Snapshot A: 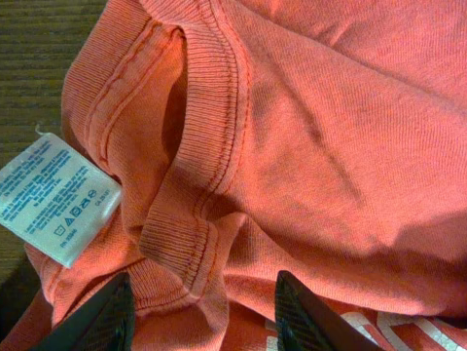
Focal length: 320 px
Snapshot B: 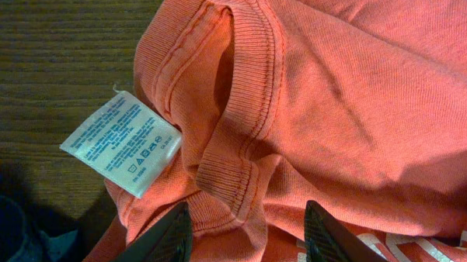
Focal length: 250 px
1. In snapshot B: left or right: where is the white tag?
left
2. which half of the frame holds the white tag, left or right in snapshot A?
left
